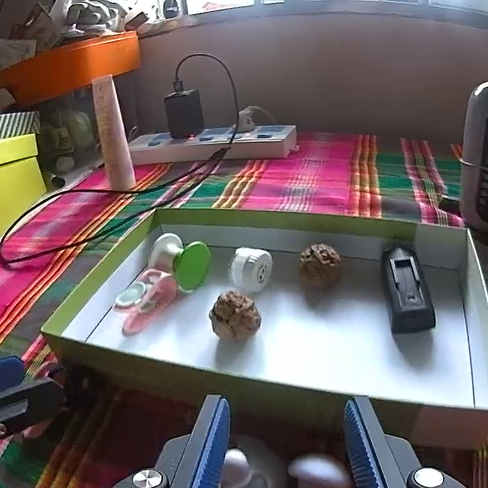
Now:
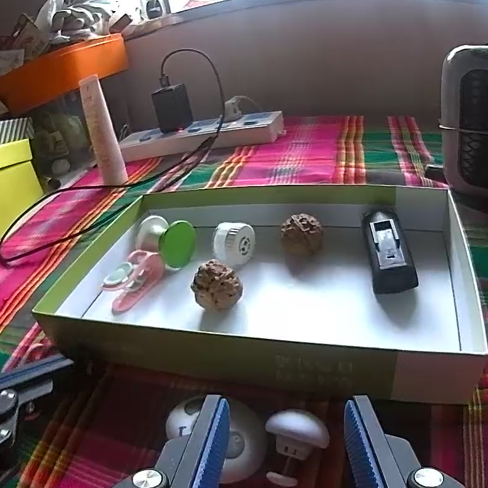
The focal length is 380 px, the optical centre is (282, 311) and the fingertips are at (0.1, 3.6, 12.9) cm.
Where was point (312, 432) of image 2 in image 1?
[333, 477]
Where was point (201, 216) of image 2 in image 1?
[215, 236]
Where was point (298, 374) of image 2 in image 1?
[319, 417]
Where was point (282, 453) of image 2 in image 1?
out of view
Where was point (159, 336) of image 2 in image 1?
[175, 369]
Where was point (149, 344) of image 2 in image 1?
[164, 376]
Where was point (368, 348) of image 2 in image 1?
[390, 398]
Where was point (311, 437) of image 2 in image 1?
[332, 481]
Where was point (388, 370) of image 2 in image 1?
[408, 417]
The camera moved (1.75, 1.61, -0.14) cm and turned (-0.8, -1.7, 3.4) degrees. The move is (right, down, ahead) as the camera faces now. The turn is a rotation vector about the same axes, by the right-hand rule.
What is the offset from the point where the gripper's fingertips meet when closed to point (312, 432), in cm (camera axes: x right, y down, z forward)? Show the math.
Same point in image 1: (333, 477)
Lens distortion: too large to triangulate
Depth by eye: about 13.7 cm
Right of the camera: about 1.1 cm
Down from the camera: about 4.6 cm
From the fingertips = (right, down, depth) - fingertips = (1.1, 4.6, 13.7) - (0.1, 3.6, 12.9) = (1.0, 1.0, 0.8) cm
Between the fingers? maybe
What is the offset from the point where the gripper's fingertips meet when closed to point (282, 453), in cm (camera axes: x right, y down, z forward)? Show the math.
Same point in image 1: out of view, so can't triangulate
Depth by eye: about 14.3 cm
Right of the camera: about 0.0 cm
Down from the camera: about 5.6 cm
From the fingertips = (right, down, depth) - fingertips = (0.0, 5.6, 14.3) - (0.1, 3.6, 12.9) = (-0.1, 2.0, 1.4) cm
Between the fingers? no
